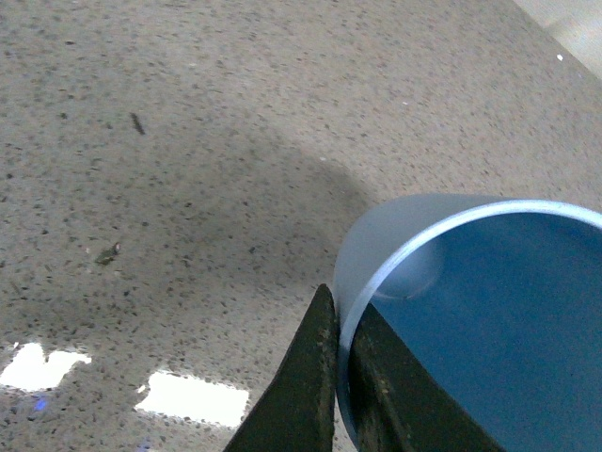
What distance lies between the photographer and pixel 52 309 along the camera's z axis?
158 millimetres

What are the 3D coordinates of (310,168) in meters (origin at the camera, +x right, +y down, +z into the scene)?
(0.010, -0.038, 0.215)

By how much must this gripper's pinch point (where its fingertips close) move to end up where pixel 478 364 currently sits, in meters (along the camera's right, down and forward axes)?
(0.055, 0.027, 0.029)

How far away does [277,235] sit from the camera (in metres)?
0.203

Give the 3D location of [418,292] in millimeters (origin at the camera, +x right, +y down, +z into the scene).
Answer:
(58, 27, 172)

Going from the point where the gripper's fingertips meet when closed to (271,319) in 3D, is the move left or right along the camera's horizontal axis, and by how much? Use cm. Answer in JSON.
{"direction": "left", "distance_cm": 2.2}

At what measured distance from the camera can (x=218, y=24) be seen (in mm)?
199

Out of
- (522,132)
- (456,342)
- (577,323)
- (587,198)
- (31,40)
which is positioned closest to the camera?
(577,323)

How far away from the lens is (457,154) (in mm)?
266

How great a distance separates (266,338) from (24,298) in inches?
4.27

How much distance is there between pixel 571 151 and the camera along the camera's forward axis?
1.081ft

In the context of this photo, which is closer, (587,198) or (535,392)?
(535,392)

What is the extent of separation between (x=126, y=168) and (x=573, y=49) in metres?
0.405

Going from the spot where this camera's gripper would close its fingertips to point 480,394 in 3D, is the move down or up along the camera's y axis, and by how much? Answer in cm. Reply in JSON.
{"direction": "down", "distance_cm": 3.5}

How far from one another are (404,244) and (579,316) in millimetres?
72

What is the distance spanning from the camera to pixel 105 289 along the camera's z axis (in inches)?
6.58

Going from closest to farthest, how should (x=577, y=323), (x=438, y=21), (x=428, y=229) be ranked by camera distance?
(x=428, y=229) → (x=577, y=323) → (x=438, y=21)

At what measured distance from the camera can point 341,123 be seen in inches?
8.92

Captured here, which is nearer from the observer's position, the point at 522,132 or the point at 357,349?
the point at 357,349

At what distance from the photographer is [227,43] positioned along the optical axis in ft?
0.656

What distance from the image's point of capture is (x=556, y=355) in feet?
0.367

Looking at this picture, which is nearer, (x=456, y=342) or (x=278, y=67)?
(x=456, y=342)

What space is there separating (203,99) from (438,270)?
143 mm

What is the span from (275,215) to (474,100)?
7.48 inches

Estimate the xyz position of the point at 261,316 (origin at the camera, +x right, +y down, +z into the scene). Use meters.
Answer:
(-0.017, 0.043, 0.195)

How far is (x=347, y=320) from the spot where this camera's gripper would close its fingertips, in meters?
0.022

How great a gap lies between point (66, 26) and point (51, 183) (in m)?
0.073
